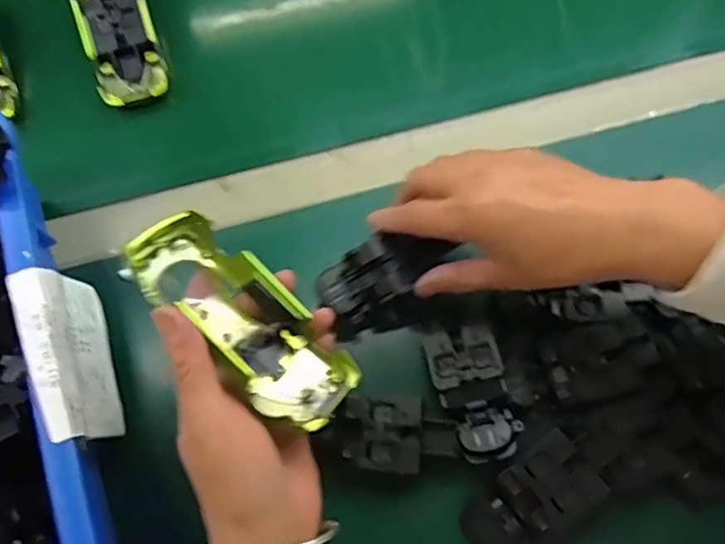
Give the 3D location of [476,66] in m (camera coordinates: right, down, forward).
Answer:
(0.096, -0.174, 0.496)

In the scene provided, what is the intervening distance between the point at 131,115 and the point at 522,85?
0.323 m

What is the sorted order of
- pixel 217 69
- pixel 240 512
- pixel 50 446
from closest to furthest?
pixel 240 512 → pixel 50 446 → pixel 217 69

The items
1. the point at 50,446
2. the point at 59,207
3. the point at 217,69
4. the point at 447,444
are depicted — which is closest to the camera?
the point at 50,446

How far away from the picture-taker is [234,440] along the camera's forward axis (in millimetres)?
268

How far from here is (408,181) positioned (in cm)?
35.5

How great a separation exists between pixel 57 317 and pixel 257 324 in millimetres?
115

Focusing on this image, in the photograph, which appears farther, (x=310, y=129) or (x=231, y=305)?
(x=310, y=129)

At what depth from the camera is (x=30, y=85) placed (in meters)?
0.476

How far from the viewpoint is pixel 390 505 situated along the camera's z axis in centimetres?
36.7

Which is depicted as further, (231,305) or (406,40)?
(406,40)

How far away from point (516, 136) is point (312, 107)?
0.166 meters

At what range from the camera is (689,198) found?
0.292 meters

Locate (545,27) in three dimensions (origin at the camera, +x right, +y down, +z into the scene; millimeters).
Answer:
(156, -209, 503)

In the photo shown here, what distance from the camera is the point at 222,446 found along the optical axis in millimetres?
265

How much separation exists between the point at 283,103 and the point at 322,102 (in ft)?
0.107

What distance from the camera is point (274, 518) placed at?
0.880 ft

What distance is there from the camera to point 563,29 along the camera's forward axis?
0.503 m

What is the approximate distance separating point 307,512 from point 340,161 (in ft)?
0.832

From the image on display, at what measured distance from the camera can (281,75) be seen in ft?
1.606

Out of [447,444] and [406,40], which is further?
[406,40]

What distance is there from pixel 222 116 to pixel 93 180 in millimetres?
115

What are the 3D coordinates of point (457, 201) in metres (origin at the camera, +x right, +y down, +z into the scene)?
(0.052, -0.038, 0.320)
